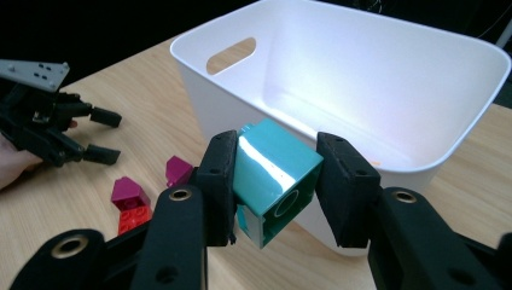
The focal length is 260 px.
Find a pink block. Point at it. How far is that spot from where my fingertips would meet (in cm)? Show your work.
Where the fingertips would meet: pixel (276, 160), depth ≈ 11.2 cm
Pink block: pixel (128, 197), depth ≈ 28.3 cm
Ahead = object depth - fingertip depth = 28.3 - 11.2 = 17.1 cm
Right of the fingertips ≈ -14.6 cm
Down from the fingertips ≈ 5.1 cm
Distance = √(ahead² + right² + down²) = √(17.1² + (-14.6)² + 5.1²) = 23.1 cm
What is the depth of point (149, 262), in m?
0.049
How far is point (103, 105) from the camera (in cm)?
46.0
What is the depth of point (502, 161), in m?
0.309
